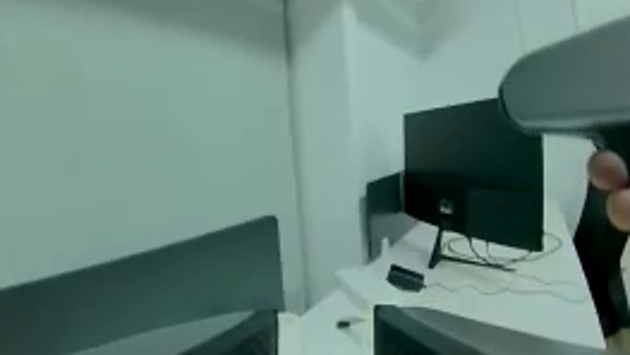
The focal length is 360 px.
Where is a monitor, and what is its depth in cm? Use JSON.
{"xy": [473, 176], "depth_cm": 89.6}
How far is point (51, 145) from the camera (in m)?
0.540
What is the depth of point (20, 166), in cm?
49.1
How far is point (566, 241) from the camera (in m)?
1.010
